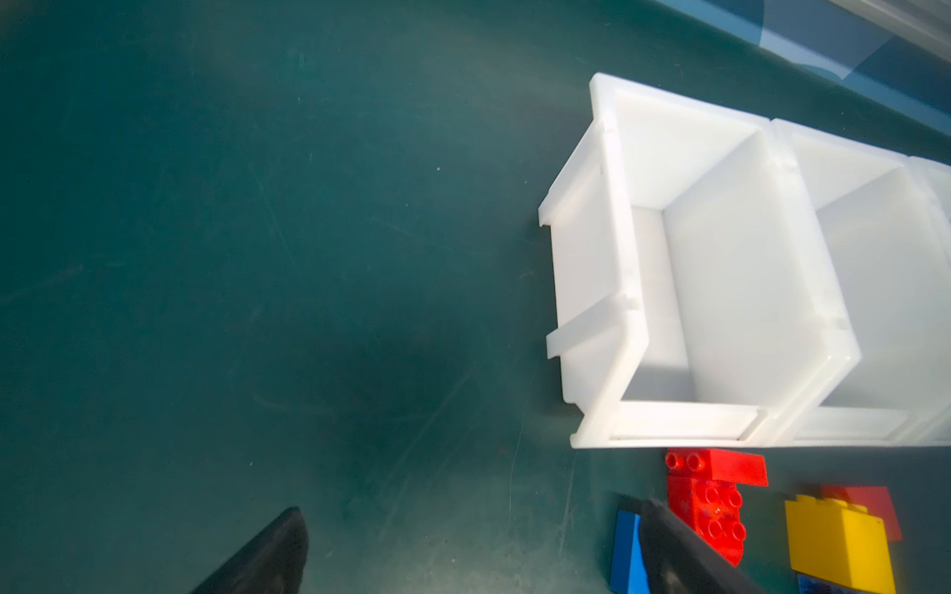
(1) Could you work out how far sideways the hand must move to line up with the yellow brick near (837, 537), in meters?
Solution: 0.219 meters right, more or less.
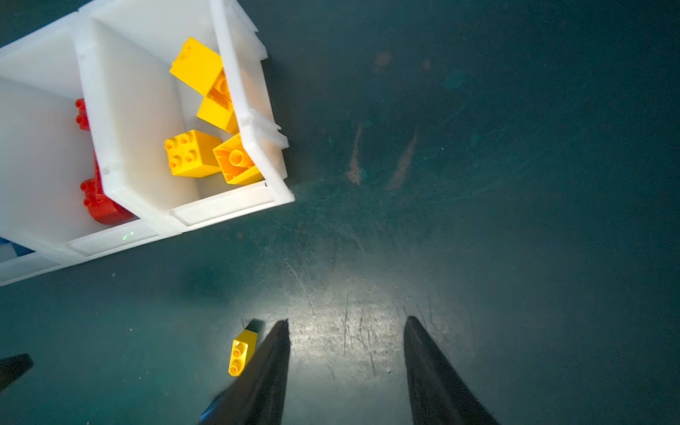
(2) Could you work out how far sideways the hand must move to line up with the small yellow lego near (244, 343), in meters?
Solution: 0.092 meters left, more or less.
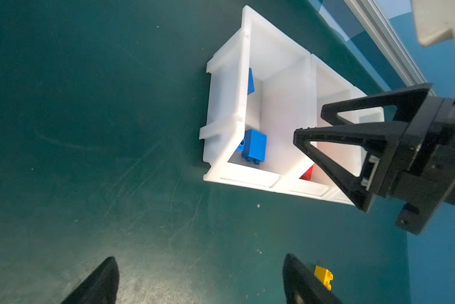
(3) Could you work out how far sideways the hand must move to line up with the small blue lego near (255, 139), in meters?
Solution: 0.082 meters right, more or less.
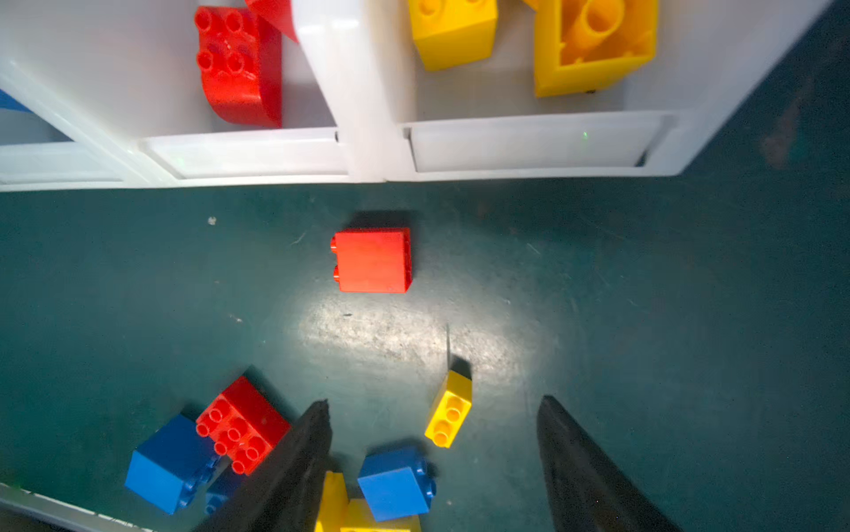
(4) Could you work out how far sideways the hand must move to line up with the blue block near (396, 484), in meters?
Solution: 0.017 meters left, more or less.
